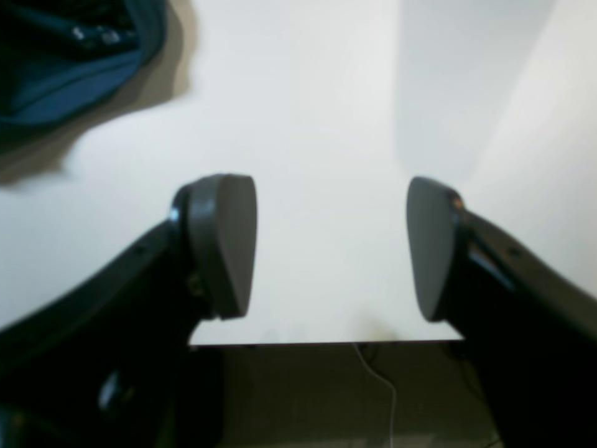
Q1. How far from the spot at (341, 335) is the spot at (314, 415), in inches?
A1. ~36.2 in

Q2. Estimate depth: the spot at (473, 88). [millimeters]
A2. ~230 mm

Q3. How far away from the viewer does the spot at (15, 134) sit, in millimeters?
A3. ~192 mm

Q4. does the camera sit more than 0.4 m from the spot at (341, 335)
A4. no

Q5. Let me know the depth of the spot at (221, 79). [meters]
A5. ~0.211 m

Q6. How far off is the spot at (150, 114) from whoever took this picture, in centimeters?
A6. ~20.5 cm

